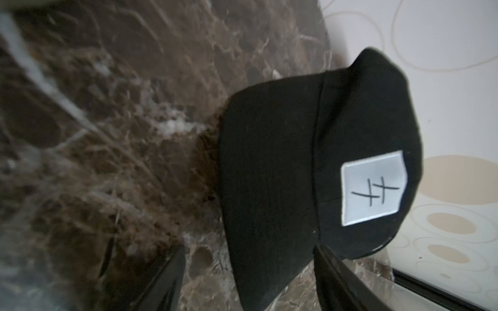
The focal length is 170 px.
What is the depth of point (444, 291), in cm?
46.3
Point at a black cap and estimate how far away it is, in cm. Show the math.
Position in the image: (313, 133)
Opposite edges: (286, 78), (345, 257)
Span in pixels = √((345 - 286)² + (257 - 78)²) = 188 px
Actual span ≈ 14.5 cm
Depth = focal length × actual span / span in pixels = 170 × 14.5 / 188 = 13.1 cm
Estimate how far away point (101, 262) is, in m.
0.076
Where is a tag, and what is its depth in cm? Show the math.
Position in the image: (374, 178)
Opposite edges: (365, 158), (378, 217)
Span in pixels = √((378 - 365)² + (217 - 158)²) = 60 px
Actual span ≈ 4.7 cm
Depth = focal length × actual span / span in pixels = 170 × 4.7 / 60 = 13.3 cm
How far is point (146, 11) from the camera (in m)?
0.082
